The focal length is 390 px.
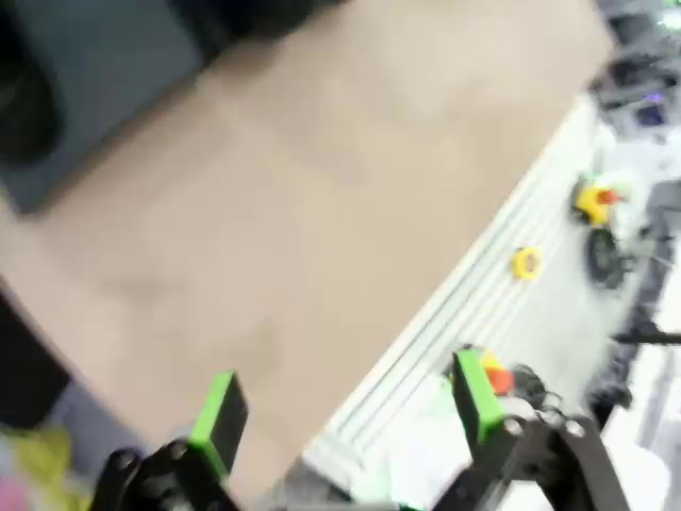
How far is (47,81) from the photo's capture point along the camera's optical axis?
223mm

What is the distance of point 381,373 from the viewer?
57.9cm

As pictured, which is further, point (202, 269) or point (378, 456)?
point (378, 456)

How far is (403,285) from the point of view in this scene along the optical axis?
437 millimetres

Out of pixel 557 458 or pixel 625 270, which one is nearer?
pixel 557 458

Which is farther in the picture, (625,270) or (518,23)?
(625,270)

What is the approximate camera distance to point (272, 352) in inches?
14.85

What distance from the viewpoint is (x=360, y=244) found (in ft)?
1.37

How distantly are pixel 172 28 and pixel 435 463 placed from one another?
61.3cm

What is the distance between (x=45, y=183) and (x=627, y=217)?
1.14 meters

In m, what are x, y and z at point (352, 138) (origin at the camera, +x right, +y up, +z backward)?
(0.010, 0.137, -0.417)

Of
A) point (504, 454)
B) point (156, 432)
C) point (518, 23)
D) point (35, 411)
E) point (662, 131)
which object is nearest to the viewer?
point (504, 454)

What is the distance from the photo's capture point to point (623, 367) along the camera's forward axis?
78.6 cm

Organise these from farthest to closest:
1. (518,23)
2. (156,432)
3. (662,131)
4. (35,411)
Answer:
(662,131) > (35,411) > (518,23) > (156,432)

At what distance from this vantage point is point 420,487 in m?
0.49

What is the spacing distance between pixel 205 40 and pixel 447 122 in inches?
12.34

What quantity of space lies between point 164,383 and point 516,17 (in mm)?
757

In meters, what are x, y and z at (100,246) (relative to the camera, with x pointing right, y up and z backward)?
(-0.231, 0.014, -0.316)

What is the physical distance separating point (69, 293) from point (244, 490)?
0.27m

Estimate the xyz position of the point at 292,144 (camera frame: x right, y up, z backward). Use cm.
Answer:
(-5.4, 12.3, -39.1)

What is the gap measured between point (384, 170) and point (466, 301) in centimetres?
32.3

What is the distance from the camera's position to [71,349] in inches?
11.75

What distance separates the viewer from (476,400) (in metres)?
0.10
